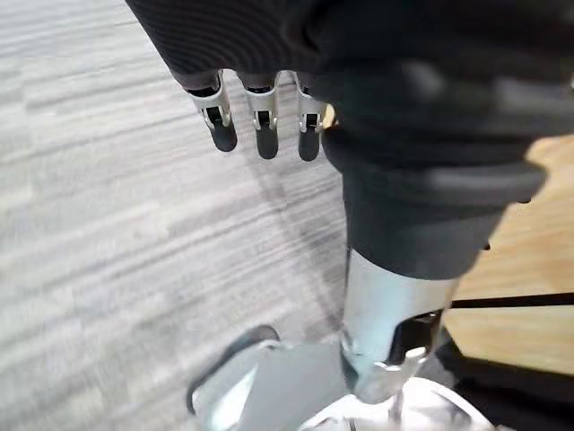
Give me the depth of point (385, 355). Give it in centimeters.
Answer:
10.5
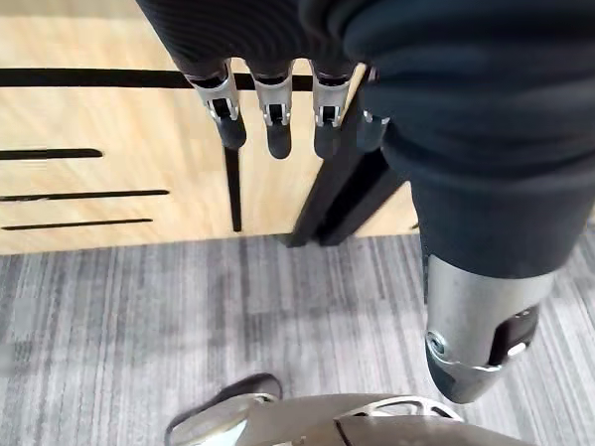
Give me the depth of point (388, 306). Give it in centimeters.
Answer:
78.7
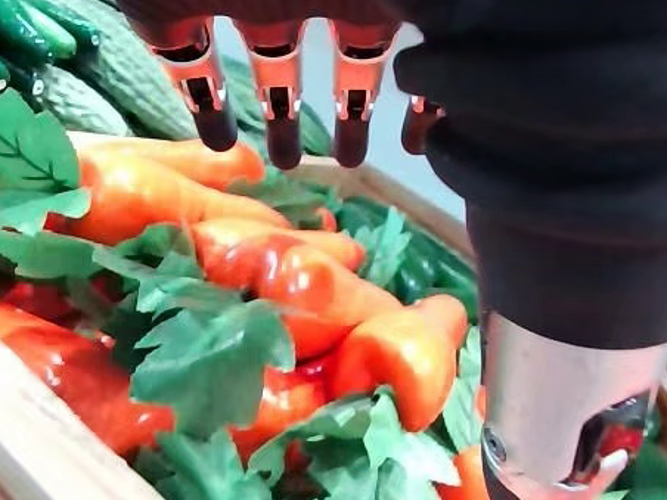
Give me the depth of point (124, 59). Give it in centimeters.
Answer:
33.9
